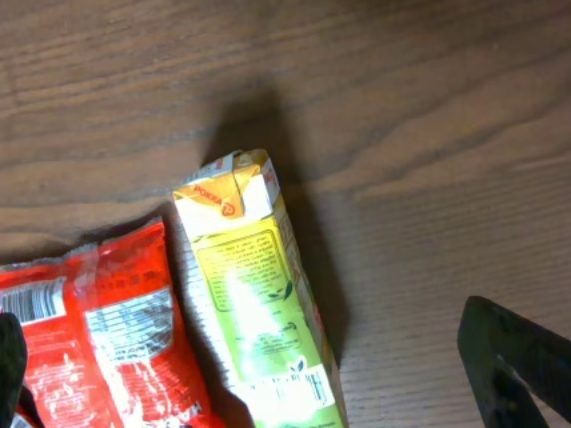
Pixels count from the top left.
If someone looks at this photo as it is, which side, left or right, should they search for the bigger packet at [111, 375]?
left
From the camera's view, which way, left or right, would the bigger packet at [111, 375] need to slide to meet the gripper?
right
